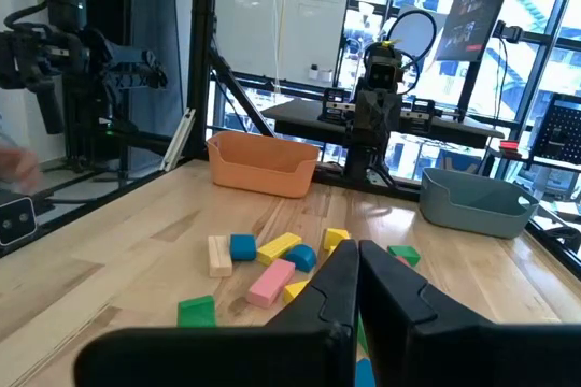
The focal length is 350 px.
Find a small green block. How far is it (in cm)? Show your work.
Position in the image: (197, 307)
Endpoints: (178, 313), (214, 310)
Span in the image = √((214 - 178)² + (313 - 310)²) = 36 px
Physical span ≈ 3.0 cm
Distance from the camera = focal length · physical span / span in the image = 350 · 3.0 / 36 = 29.2 cm
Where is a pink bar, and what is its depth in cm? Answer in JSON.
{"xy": [267, 288], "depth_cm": 36.4}
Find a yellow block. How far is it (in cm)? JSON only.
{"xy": [279, 246], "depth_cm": 44.8}
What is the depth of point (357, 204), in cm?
68.6
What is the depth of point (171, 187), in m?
0.60
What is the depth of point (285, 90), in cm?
314.5
